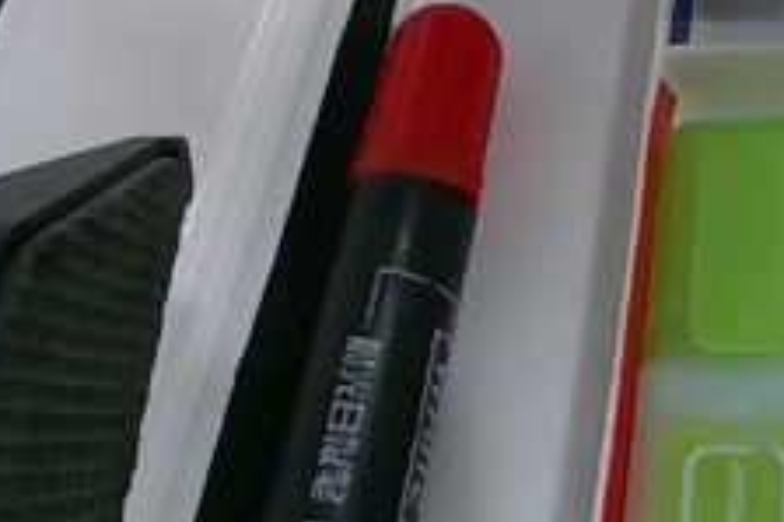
On which side should I place a label so it sits over the lid, left or right?
1) right 2) left
1

From the camera's view, which side of the red cap at <425, 120> should you push, left or right, to slide it away from the lid?
1) left 2) right
2

